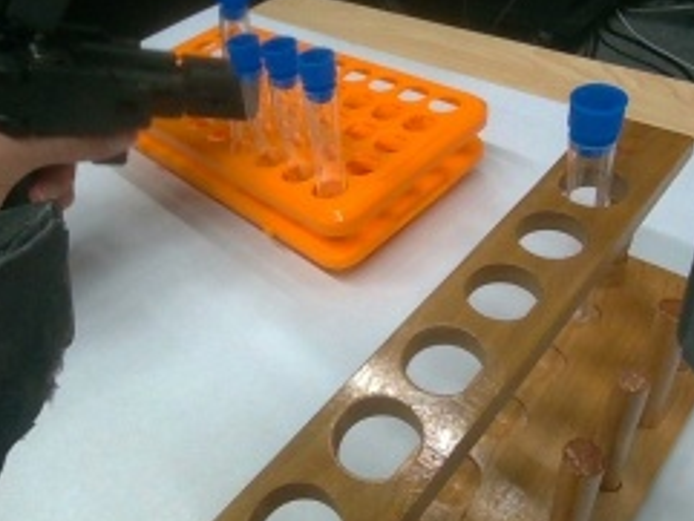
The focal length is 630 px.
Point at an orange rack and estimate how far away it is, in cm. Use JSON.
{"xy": [410, 119], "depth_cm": 34.0}
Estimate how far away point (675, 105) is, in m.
0.423
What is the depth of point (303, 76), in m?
0.259
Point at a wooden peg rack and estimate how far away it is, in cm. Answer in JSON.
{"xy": [577, 384], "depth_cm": 23.6}
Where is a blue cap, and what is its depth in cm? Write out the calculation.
Pixel: (597, 99)
Opposite edges: (597, 84), (597, 145)
Apparent size = 145 − 84 = 61 px
Real size ≈ 1.9 cm
Distance from the camera = focal length × real size ÷ apparent size = 630 × 1.9 ÷ 61 = 19.6 cm
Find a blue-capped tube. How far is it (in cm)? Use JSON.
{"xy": [318, 59], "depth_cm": 25.8}
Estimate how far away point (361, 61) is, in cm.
39.9
